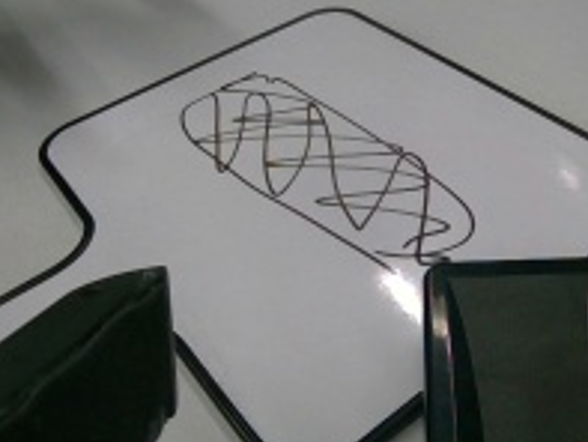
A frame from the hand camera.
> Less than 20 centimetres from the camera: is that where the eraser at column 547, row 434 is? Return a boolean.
true
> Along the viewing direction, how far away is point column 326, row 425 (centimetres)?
17.1 centimetres
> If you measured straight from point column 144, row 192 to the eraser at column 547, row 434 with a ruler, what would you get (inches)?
7.0 inches
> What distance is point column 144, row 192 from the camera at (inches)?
10.2 inches
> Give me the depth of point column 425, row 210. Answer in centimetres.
22.0 centimetres
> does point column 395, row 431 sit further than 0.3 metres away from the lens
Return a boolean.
false
